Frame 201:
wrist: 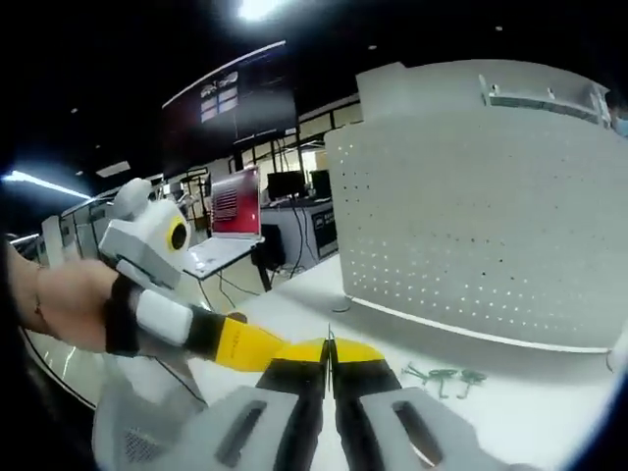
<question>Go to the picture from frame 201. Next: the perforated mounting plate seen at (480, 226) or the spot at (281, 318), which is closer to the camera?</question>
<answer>perforated mounting plate seen at (480, 226)</answer>
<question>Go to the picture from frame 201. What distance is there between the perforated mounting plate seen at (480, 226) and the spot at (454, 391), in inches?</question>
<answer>9.5</answer>
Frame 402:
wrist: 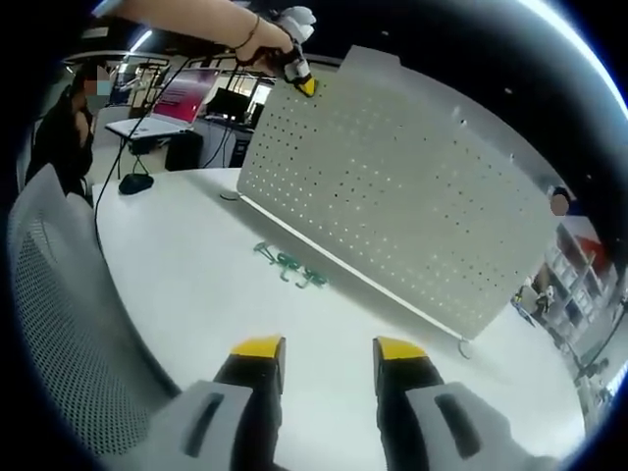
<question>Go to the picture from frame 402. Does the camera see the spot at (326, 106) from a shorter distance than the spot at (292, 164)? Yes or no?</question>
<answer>yes</answer>
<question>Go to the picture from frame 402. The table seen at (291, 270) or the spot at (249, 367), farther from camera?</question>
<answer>table seen at (291, 270)</answer>
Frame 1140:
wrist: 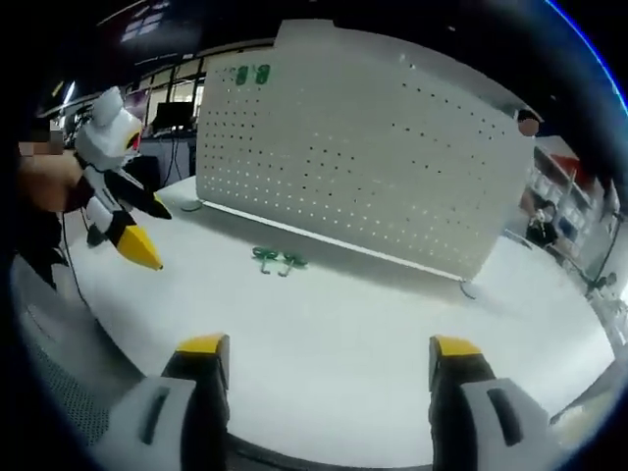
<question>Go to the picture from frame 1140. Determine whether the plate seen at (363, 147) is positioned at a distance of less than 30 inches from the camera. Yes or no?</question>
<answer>yes</answer>
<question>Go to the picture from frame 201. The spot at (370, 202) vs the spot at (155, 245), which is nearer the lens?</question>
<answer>spot at (155, 245)</answer>
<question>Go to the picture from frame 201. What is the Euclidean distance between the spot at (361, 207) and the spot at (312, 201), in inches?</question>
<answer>91.8</answer>
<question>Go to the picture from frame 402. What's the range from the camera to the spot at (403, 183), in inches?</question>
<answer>13.8</answer>
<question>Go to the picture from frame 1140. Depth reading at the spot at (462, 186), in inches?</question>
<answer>12.2</answer>
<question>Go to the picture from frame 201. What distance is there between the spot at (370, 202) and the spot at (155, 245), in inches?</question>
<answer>12.9</answer>
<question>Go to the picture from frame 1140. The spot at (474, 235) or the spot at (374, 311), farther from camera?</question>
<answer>spot at (474, 235)</answer>
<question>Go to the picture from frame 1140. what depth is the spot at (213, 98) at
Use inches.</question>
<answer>12.8</answer>
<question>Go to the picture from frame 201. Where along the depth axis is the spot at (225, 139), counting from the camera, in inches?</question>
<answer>21.4</answer>
